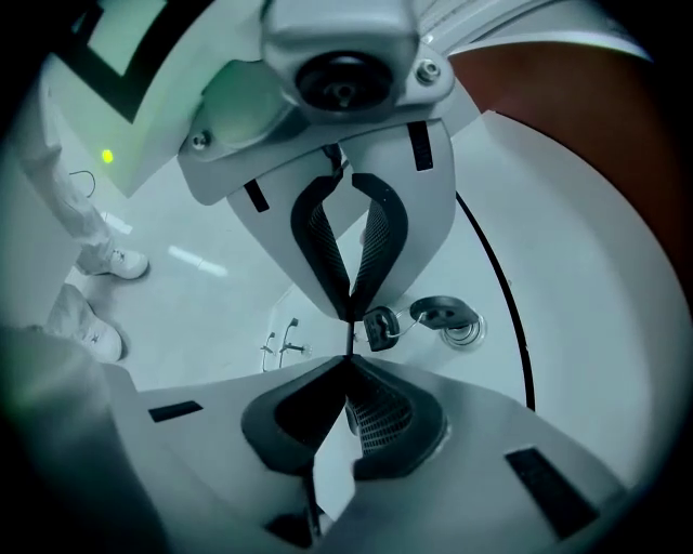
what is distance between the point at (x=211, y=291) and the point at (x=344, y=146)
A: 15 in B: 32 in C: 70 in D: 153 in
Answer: B
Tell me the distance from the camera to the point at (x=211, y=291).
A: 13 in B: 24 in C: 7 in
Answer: B
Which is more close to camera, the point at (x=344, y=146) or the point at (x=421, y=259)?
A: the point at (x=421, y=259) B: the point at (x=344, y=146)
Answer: B
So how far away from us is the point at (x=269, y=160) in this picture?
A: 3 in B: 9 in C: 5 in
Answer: A
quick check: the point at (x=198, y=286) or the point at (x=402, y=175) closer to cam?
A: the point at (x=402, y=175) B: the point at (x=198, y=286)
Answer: A
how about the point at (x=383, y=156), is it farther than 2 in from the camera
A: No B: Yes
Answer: B
